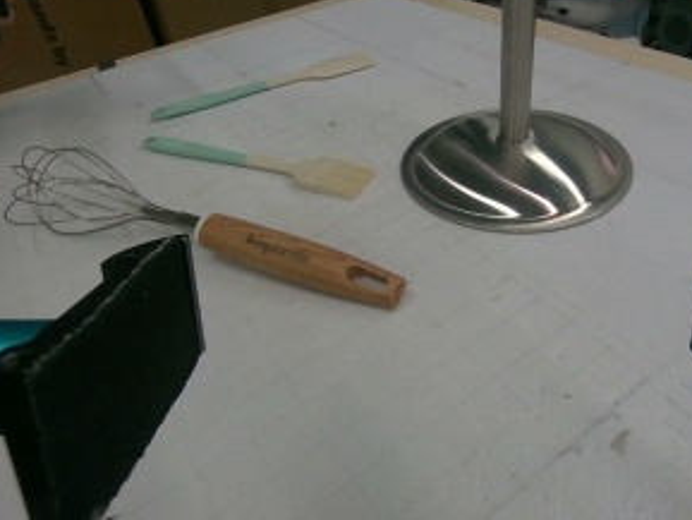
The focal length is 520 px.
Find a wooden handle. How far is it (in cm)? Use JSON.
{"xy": [290, 257], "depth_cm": 26.5}
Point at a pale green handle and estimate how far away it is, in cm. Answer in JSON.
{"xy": [197, 104], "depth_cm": 46.5}
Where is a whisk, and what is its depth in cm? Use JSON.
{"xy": [75, 195], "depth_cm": 37.2}
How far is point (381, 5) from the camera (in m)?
0.654
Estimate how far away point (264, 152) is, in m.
0.393
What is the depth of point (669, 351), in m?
0.219
